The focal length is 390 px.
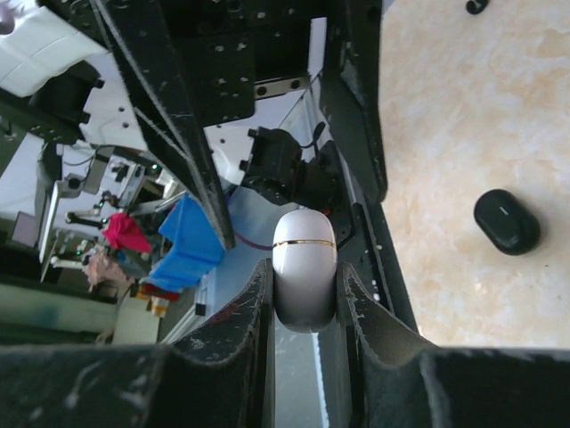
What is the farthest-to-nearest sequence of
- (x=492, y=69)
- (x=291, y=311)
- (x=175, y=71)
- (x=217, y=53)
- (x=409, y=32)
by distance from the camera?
(x=409, y=32)
(x=492, y=69)
(x=217, y=53)
(x=175, y=71)
(x=291, y=311)

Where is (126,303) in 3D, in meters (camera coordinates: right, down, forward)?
(-2.035, 1.155, 5.143)

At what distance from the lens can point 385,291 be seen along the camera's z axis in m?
0.434

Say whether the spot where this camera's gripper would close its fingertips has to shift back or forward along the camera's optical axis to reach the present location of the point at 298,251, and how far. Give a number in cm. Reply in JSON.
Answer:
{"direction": "back", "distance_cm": 2.3}

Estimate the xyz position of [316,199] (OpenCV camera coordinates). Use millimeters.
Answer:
(47, -21, 557)

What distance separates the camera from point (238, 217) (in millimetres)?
913

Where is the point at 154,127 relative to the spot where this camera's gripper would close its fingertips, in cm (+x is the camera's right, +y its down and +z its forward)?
(-7.2, -6.3, 4.0)

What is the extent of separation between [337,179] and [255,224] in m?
0.290

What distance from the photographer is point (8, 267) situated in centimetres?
471.1

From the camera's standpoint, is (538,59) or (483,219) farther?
(538,59)

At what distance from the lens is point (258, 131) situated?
0.508m

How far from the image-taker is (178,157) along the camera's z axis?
191 mm

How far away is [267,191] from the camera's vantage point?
517 millimetres

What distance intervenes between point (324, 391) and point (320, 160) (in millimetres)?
342

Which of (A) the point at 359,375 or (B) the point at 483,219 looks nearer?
(A) the point at 359,375

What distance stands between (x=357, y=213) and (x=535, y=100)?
25.1cm

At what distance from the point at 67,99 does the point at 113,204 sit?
293.1 centimetres

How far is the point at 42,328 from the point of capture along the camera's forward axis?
194.05 inches

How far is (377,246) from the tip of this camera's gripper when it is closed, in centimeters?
34.0

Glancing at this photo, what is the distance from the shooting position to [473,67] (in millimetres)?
416

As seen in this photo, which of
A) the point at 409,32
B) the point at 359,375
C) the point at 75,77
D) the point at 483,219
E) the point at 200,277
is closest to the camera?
the point at 359,375

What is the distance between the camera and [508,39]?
384 millimetres

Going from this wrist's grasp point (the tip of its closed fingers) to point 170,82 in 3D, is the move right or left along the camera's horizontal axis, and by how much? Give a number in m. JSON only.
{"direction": "left", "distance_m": 0.052}

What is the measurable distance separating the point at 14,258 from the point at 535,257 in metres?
5.568

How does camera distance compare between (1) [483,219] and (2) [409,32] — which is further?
(2) [409,32]

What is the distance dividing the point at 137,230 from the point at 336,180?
262.5cm

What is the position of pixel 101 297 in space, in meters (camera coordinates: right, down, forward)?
(-2.384, 1.088, 5.227)
